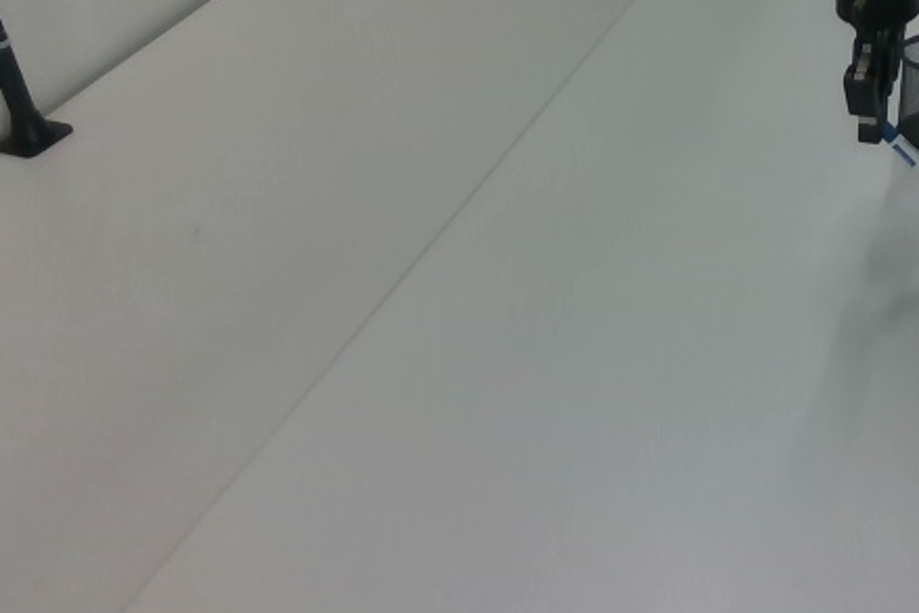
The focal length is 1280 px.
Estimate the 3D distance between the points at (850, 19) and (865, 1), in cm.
2.4
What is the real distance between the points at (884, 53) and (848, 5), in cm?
5.8
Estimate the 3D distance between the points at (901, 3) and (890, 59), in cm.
5.9
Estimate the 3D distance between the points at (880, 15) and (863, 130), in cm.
12.5
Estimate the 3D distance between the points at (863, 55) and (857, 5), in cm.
4.5
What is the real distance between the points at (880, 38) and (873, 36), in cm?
0.7
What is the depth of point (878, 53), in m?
1.110
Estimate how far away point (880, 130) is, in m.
1.181
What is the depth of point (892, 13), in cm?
109.1
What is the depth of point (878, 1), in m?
1.085
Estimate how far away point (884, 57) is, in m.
1.132
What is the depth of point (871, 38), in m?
1.106
